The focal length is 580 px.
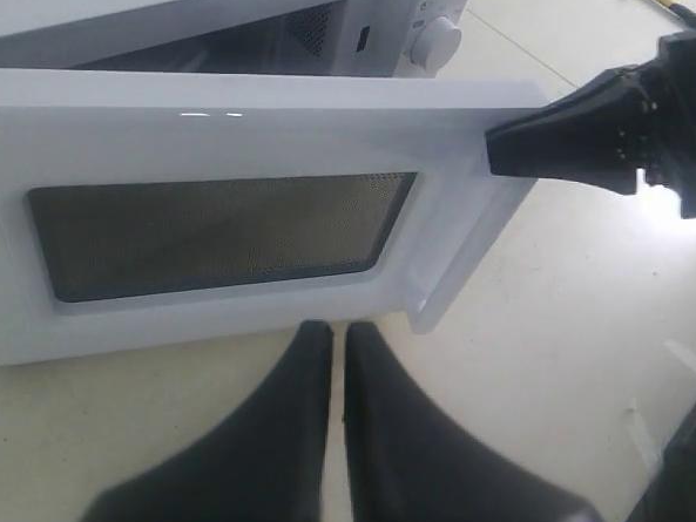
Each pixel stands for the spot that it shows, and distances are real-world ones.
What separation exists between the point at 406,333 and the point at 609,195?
0.356m

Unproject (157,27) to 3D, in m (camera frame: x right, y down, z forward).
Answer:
(-0.111, -0.137, 0.334)

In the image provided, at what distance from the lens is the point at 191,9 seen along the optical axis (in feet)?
1.114

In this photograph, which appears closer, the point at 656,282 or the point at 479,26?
the point at 656,282

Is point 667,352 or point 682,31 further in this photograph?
point 682,31

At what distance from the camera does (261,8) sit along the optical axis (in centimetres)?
38.0

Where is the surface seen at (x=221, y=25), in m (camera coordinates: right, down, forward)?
(-0.082, -0.152, 0.367)

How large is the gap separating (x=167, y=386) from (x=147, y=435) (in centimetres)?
3.8

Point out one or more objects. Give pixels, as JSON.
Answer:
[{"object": "window", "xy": [222, 234]}]

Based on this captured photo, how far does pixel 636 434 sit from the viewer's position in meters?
0.525

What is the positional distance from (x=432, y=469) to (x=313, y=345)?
0.155ft

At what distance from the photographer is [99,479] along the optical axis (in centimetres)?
40.1

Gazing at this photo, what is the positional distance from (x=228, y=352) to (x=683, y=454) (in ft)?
1.307

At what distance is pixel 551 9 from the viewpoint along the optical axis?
97.3 cm

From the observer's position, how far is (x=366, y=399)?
84mm

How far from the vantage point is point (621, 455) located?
1.676 ft

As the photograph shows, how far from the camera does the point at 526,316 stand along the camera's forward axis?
1.887 feet

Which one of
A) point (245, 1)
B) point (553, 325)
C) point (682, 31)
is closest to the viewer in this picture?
point (245, 1)
